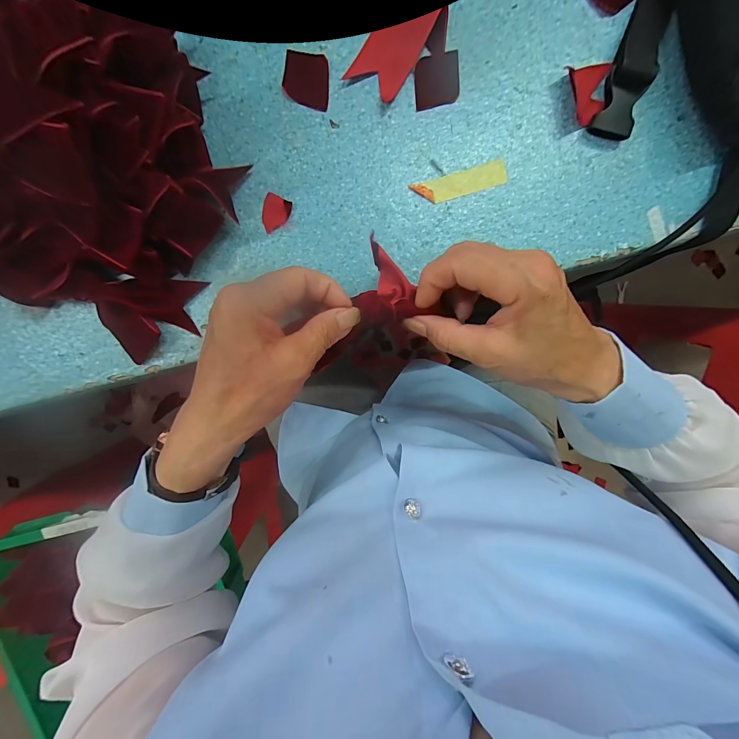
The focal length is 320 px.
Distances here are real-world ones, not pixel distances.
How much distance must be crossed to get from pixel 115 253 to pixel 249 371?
13.8 cm

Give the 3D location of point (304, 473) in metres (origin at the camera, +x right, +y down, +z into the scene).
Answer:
(-0.081, 0.129, 0.405)

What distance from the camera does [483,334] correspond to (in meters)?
0.184

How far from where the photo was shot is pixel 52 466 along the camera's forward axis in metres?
1.096

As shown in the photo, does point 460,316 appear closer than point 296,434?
Yes

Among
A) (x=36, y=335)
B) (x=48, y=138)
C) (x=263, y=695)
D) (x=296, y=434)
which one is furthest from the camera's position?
(x=296, y=434)

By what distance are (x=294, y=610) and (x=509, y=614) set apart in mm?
101

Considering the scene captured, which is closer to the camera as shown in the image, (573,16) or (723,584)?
(723,584)

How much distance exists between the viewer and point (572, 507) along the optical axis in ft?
0.597

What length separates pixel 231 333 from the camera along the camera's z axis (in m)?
0.165

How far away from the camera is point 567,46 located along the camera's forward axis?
0.236 m

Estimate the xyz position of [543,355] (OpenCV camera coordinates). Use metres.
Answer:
(0.093, -0.007, 0.173)

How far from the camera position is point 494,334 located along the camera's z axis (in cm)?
18.1

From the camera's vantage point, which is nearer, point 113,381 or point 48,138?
point 48,138

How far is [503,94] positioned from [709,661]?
0.336 metres

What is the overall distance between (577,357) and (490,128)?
188mm

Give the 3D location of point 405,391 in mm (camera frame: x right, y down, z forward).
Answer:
(42, 26, 383)

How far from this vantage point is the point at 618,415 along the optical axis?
19.9cm

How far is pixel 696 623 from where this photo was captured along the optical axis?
129mm

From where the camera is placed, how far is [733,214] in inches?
9.85

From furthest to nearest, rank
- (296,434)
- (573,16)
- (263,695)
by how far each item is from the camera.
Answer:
(296,434) → (573,16) → (263,695)

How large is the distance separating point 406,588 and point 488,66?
349 millimetres

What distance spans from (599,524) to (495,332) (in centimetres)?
11.3
